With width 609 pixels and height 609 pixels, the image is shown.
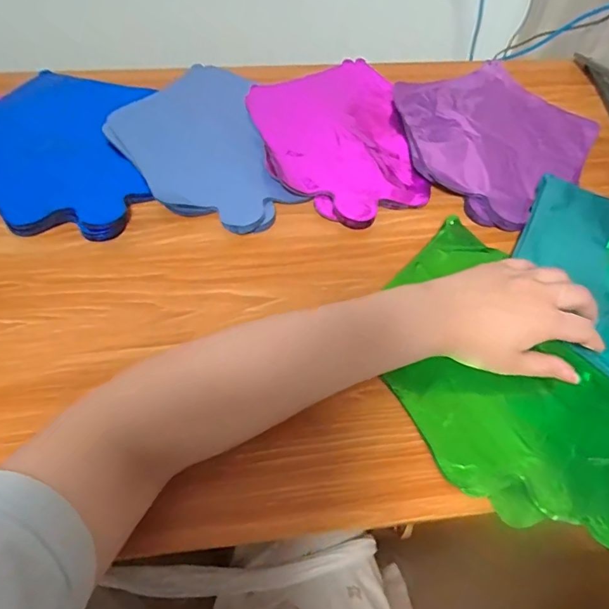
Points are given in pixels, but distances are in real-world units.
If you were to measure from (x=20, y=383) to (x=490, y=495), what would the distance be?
38.2cm

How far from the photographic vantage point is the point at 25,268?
1.436 feet

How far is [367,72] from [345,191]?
0.723ft

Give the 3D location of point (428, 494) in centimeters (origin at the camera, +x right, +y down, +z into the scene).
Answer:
(9.4, 14.4, 34.8)

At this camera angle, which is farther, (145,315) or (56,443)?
(145,315)

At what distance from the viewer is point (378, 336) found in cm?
33.6

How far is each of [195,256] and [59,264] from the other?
0.409 ft

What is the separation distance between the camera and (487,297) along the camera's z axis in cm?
35.0

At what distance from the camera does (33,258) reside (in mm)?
446

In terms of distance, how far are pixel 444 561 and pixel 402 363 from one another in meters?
1.041

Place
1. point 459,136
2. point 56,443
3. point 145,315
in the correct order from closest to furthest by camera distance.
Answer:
1. point 56,443
2. point 145,315
3. point 459,136

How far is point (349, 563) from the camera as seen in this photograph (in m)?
0.506

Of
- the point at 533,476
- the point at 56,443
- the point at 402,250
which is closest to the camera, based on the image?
the point at 56,443

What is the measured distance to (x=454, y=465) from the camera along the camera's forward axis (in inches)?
13.75

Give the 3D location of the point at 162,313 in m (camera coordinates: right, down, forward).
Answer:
(-0.129, 0.008, 0.428)

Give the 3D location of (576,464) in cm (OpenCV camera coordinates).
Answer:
(20.8, 12.2, 34.7)

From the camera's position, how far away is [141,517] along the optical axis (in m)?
0.300

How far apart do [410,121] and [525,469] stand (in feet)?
1.322

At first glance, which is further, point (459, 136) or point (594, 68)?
point (594, 68)

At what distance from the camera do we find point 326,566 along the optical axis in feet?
1.643

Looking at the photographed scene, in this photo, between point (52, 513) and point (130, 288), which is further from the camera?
point (130, 288)

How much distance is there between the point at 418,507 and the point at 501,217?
0.967ft

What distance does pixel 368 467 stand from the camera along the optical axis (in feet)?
1.173
